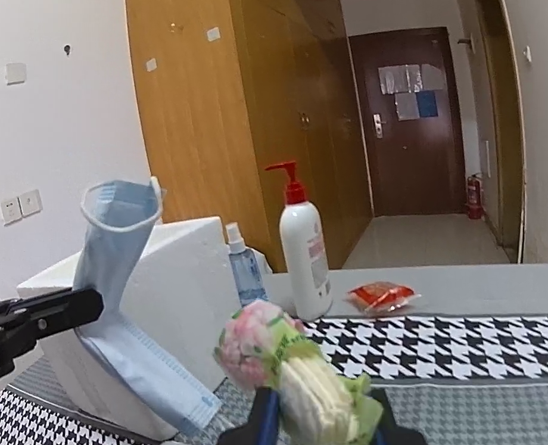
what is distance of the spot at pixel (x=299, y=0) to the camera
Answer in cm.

223.7 cm.

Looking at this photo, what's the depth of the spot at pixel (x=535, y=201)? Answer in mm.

1530 mm.

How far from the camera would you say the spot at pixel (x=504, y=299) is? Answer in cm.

39.3 cm.

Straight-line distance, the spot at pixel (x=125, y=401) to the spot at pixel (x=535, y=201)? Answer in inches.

76.7 in.

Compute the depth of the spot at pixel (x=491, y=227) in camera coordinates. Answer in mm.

2842 mm.

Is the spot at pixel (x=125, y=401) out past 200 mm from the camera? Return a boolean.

True

